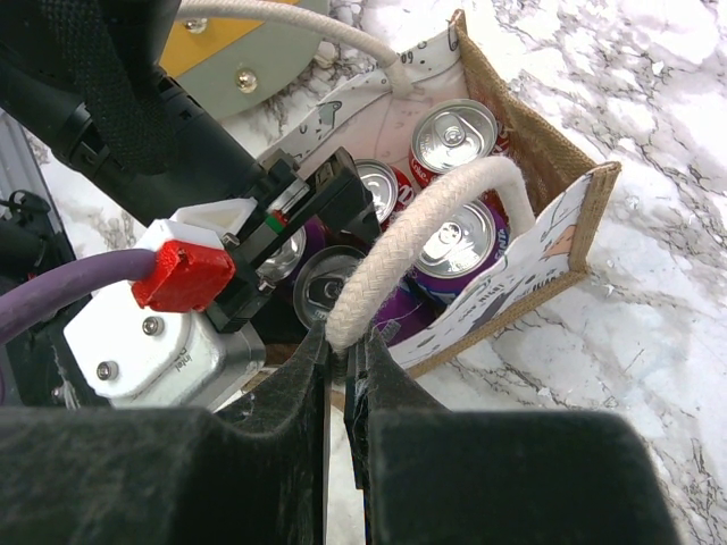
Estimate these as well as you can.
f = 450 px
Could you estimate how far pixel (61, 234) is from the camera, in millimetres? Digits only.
555
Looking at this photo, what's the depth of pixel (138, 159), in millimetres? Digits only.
170
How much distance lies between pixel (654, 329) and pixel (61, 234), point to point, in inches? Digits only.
25.2
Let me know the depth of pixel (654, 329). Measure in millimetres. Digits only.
313
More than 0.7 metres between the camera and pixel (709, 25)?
no
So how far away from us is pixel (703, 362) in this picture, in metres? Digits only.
0.298
